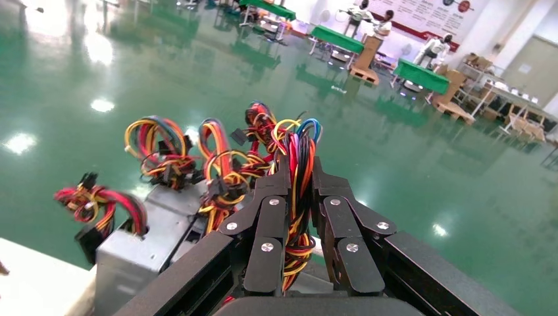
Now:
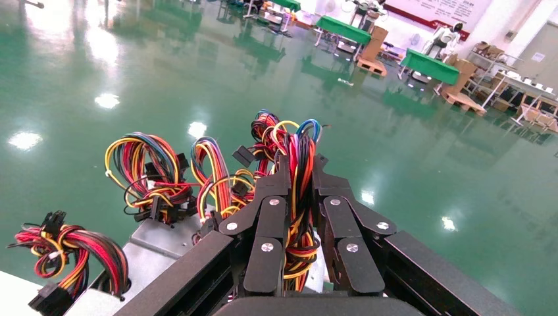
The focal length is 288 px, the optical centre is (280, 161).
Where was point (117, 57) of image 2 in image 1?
[114, 62]
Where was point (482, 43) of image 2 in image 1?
[471, 54]
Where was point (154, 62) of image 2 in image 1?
[151, 67]
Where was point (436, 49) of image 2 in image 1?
[427, 59]
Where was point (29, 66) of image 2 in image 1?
[29, 68]
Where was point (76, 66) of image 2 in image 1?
[73, 70]
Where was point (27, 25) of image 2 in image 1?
[27, 29]
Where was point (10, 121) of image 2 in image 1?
[10, 121]
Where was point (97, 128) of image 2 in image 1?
[95, 129]
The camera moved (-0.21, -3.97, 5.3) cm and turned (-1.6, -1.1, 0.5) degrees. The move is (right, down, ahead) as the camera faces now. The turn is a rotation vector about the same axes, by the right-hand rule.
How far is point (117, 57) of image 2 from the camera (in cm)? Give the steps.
Match in image 1: (114, 62)
Lens distortion: small
Corrected for the turn = (114, 62) rotated by (1.6, 1.1, -0.5) degrees = (119, 55)
Parallax in x = 119 - 117 = 2 px, too small to triangulate
Depth by eye ≈ 248.9 cm
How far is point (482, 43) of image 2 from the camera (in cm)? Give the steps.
Match in image 1: (471, 54)
Lens distortion: small
Corrected for the turn = (471, 54) rotated by (1.6, 1.1, -0.5) degrees = (480, 42)
Parallax in x = 480 - 482 = -2 px, too small to triangulate
Depth by eye ≈ 549.5 cm
